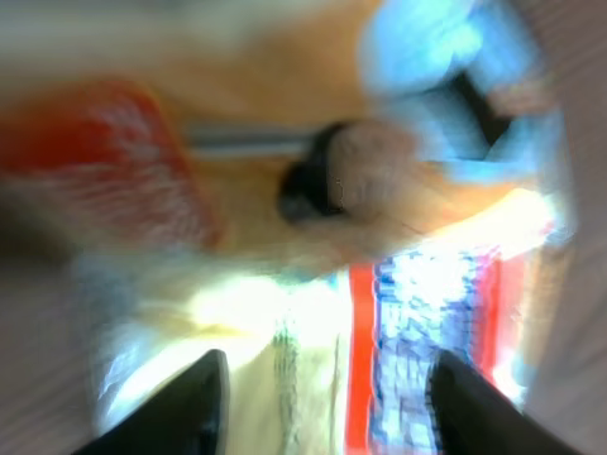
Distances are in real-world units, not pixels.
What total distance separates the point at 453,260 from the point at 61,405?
5.68 inches

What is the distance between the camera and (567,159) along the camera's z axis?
0.534 feet

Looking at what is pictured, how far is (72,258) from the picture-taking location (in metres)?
0.120

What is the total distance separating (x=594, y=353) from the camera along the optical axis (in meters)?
0.211

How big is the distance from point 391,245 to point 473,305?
0.052 meters

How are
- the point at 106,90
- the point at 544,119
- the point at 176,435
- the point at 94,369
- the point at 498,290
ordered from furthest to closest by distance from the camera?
the point at 498,290 > the point at 544,119 > the point at 94,369 > the point at 106,90 > the point at 176,435

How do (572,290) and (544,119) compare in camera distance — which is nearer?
(544,119)

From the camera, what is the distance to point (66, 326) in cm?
12.5

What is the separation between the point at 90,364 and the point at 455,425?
11.0cm

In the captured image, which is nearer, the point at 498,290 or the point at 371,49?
the point at 371,49

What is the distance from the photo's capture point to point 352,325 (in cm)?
15.2

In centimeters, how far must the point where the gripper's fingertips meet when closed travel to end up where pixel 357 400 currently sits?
7.5

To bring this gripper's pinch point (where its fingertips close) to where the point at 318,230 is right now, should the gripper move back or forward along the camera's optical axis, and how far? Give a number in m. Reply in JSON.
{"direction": "forward", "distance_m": 0.042}

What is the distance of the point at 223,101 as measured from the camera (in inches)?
4.64

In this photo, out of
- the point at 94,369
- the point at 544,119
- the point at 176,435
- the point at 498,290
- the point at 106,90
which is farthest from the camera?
the point at 498,290

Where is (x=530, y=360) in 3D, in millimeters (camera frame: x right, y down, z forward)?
(112, 66, 196)

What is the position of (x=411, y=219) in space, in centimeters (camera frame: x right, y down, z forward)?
(3.9, -0.3, 14.7)

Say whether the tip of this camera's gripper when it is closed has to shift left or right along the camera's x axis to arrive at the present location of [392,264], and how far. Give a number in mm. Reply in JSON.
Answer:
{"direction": "right", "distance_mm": 29}

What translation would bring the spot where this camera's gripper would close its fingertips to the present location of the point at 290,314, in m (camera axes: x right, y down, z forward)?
(-0.008, -0.004, 0.049)

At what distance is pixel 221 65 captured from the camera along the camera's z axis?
114 millimetres

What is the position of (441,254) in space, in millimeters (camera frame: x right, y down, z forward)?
(54, 10, 156)

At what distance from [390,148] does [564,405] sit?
0.614 feet

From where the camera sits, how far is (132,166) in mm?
116

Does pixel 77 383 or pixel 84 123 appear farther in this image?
pixel 77 383

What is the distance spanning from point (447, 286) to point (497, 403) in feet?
0.326

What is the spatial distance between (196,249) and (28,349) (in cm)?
5.6

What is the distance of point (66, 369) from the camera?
129 mm
